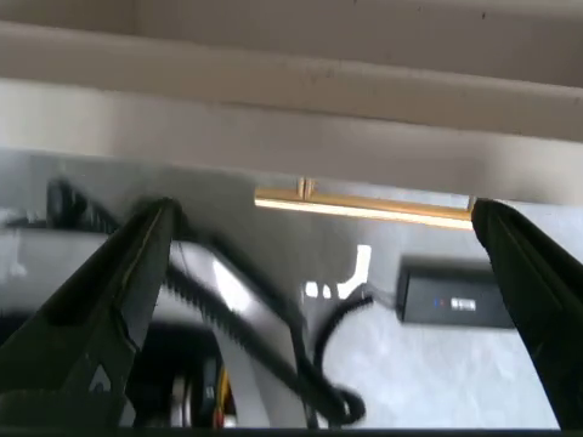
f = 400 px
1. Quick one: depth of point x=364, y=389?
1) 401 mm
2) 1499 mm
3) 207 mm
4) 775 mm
4
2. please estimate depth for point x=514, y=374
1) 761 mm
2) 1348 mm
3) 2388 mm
1
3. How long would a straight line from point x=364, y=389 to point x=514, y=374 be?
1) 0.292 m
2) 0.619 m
1
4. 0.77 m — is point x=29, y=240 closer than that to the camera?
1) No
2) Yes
2
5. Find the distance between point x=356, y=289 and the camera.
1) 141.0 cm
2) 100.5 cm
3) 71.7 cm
3
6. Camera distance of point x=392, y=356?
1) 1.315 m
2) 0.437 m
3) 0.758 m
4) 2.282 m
3
